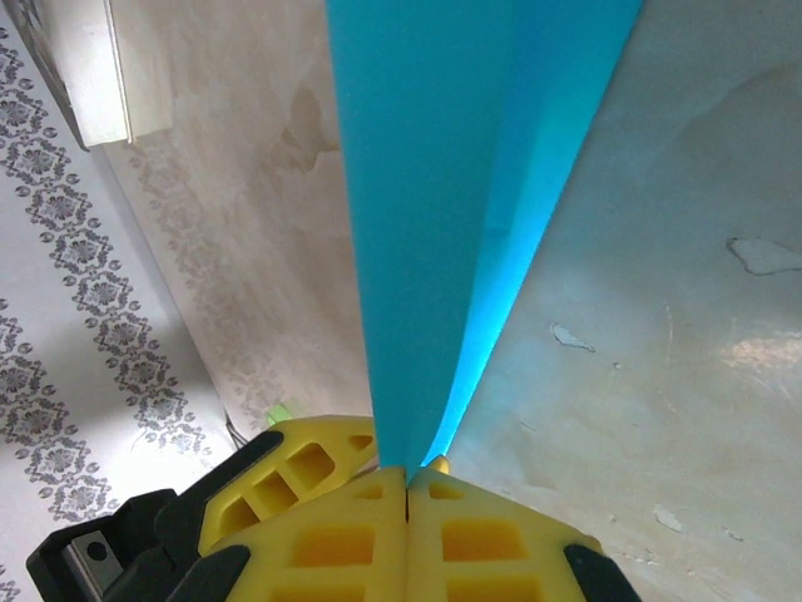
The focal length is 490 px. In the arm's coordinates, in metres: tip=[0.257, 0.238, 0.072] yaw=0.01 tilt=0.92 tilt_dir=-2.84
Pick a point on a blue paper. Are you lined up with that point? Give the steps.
Blue paper: at (469, 99)
Where the gripper would land if it went straight down: (599, 348)
Error right in the image: about -0.034 m
Error up in the image: about 0.055 m
Image right, in the arm's axes = (cos(yaw), sin(yaw)) = (cos(0.01), sin(0.01)) = (1.000, 0.010)
Image up, in the arm's axes = (-sin(yaw), cos(yaw)) = (-0.010, 1.000)
Move = error right * image right + error up * image up = -0.034 * (1.000, 0.010) + 0.055 * (-0.010, 1.000) = (-0.035, 0.055) m
Goal = tip + move = (0.257, 0.238) + (-0.035, 0.055) = (0.222, 0.293) m
Distance to move = sqrt((-0.035)^2 + 0.055^2) = 0.065 m
Lined up (within 0.02 m)? 0.065 >= 0.02, so no
